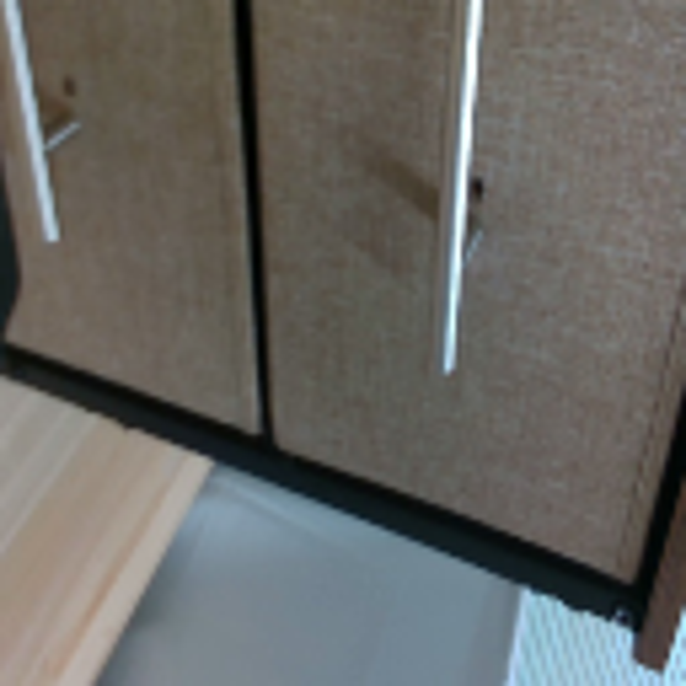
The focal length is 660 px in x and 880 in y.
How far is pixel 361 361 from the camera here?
0.334 meters

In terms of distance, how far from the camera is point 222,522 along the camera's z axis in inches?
33.48

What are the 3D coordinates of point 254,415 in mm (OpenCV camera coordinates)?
(-51, 32, 378)

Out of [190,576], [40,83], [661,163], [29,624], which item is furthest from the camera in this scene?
[190,576]

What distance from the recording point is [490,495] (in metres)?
0.337

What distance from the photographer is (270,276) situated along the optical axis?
33.5cm

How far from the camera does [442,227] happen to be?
26.2 cm

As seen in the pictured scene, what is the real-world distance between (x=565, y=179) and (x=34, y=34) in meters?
0.261

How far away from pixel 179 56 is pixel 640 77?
0.195 meters

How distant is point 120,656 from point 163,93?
1.755ft

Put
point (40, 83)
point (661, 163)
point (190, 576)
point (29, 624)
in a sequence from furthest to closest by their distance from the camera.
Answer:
point (190, 576), point (29, 624), point (40, 83), point (661, 163)

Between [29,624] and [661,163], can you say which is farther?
[29,624]

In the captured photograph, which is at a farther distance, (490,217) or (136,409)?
(136,409)

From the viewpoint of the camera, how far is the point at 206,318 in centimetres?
36.3

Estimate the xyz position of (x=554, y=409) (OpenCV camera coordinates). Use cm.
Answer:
(9.6, 2.4, 30.3)

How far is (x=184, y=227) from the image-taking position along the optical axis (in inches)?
13.52

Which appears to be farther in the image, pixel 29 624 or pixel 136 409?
pixel 29 624

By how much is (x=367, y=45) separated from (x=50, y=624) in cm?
50.0

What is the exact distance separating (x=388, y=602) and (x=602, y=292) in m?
0.589

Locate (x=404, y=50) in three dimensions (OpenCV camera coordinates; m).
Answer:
(0.024, -0.086, 0.264)

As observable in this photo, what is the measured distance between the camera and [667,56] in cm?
23.2

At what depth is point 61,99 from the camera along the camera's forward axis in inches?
13.49

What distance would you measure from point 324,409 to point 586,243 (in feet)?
0.497
